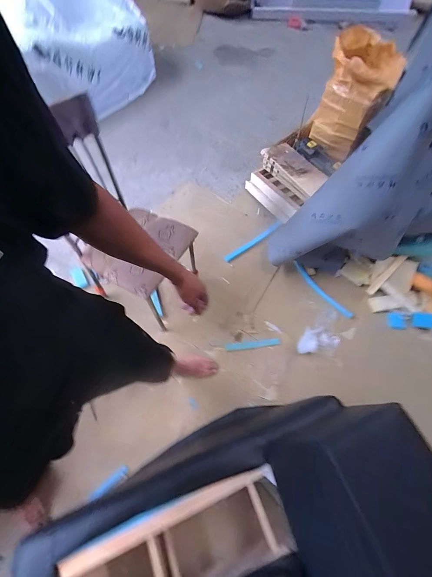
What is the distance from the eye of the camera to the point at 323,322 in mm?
1351

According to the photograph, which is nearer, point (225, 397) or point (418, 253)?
point (225, 397)

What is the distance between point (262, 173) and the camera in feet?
5.52

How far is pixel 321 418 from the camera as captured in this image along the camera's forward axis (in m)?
0.79

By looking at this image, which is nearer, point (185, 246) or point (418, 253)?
point (185, 246)

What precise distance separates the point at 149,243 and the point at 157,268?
0.204 feet

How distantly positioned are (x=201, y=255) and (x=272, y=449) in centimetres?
112.1

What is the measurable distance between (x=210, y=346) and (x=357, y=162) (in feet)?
3.37

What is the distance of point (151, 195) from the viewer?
5.896 feet

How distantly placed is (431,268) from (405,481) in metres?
1.22

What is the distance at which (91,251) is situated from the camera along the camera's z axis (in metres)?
1.07

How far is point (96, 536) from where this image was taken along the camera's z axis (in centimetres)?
70.2

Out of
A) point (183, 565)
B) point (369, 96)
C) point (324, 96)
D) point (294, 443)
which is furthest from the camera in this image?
point (324, 96)

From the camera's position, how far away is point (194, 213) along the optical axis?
1728 mm

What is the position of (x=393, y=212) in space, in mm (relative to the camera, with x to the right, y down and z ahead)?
(744, -320, 1088)

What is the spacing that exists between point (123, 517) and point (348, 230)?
4.343 feet

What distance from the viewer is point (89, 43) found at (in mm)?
2037

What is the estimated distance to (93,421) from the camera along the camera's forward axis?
1.11m

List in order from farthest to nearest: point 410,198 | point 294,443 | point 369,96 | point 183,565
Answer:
point 369,96 → point 410,198 → point 183,565 → point 294,443

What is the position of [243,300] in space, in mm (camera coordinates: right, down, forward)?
(149, 63, 1421)

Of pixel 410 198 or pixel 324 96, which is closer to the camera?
pixel 410 198

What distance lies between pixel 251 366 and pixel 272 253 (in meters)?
0.61

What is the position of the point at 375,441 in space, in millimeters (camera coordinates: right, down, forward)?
(363, 348, 592)
